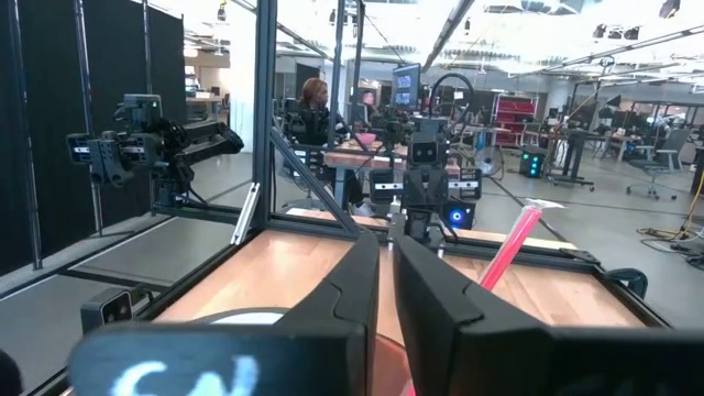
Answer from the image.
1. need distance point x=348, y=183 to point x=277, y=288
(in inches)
56.2 inches.
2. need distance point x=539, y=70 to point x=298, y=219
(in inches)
180.8 inches.
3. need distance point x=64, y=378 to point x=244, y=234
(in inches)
17.7 inches.
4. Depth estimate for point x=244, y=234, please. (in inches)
31.8 inches.
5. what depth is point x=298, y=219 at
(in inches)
36.5 inches.
